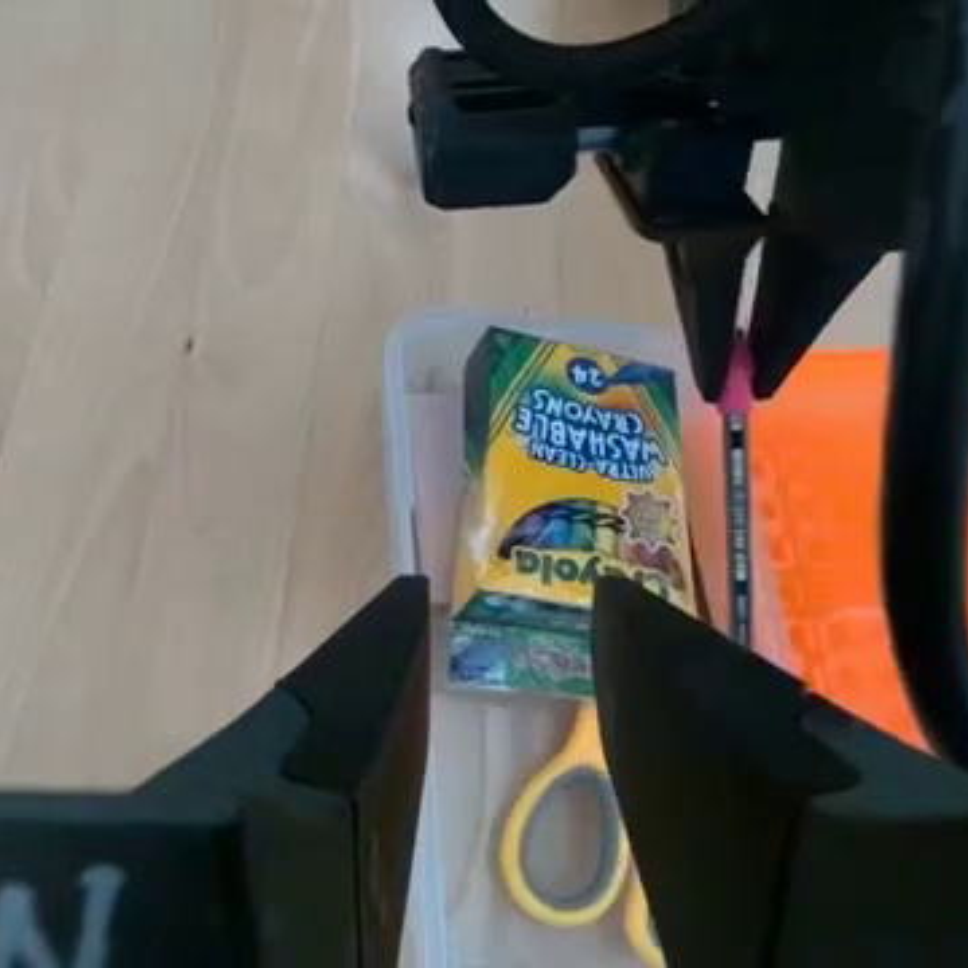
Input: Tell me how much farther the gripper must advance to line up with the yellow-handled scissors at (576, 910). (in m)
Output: ~0.106 m
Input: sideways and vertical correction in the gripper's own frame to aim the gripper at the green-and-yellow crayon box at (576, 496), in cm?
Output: right: 3.8 cm and down: 4.5 cm
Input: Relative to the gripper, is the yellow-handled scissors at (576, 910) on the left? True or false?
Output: false
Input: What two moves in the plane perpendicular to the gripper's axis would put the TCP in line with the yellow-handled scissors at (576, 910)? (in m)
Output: right: 0.036 m and down: 0.158 m
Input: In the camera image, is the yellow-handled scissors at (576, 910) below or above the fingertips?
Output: below
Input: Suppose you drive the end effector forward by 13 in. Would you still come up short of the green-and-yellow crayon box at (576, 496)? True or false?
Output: false
